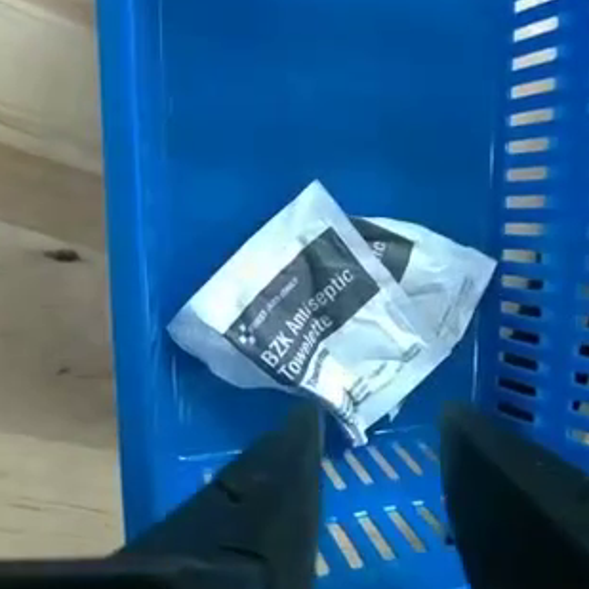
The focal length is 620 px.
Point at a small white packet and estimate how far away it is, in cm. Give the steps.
Pixel: (304, 324)
Endpoints: (237, 252), (393, 408)
Size in the image = sqrt((393 - 237)**2 + (408 - 252)**2) = 221 px
True size ~ 5.1 cm
Depth = focal length * true size / size in the image = 620 * 5.1 / 221 = 14.3 cm
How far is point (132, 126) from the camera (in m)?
0.083
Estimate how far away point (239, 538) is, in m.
0.061
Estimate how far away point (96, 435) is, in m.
0.140
